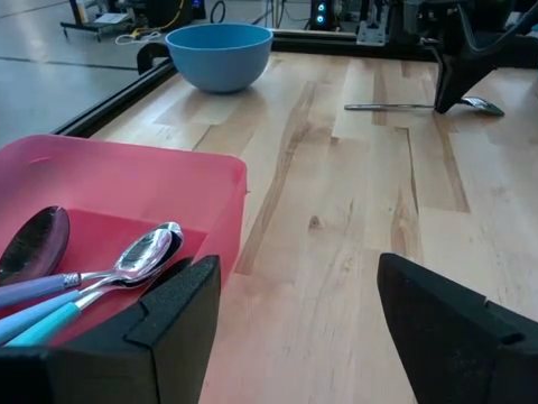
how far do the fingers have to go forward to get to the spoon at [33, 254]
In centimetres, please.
Looking down the gripper's axis, the fingertips are behind the spoon at [33, 254] by 12.1 centimetres.
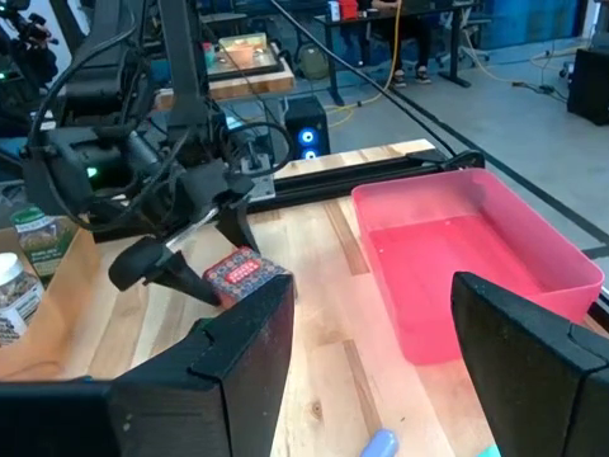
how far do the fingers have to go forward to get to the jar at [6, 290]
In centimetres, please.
Looking down the gripper's axis, the fingertips are behind the jar at [6, 290] by 24.5 centimetres.
